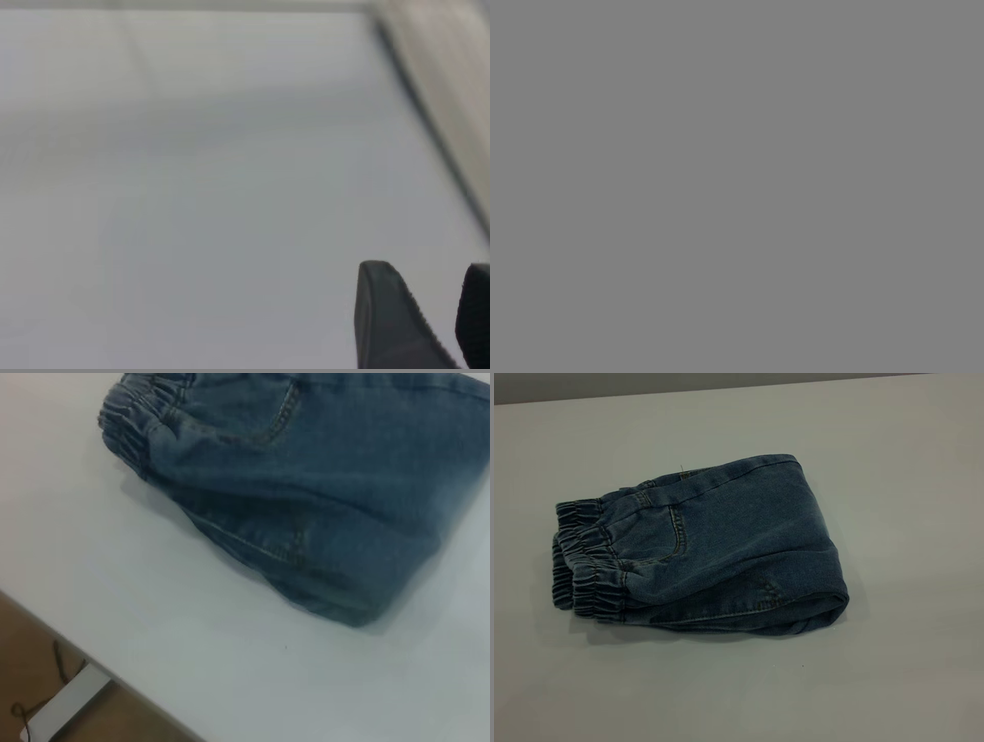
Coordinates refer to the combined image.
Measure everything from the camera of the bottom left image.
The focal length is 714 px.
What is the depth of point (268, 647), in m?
0.467
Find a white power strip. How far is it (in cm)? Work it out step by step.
Position in the image: (64, 704)
Edge pixels: (54, 697), (73, 717)
Size in the image = √((73 - 54)² + (717 - 697)²) = 28 px
Physical size ≈ 5.9 cm
Distance from the camera = focal length × physical size / size in the image = 714 × 5.9 / 28 = 150.5 cm
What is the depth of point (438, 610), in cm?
47.3
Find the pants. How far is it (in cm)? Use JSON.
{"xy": [321, 466], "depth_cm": 46.9}
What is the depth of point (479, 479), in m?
0.528
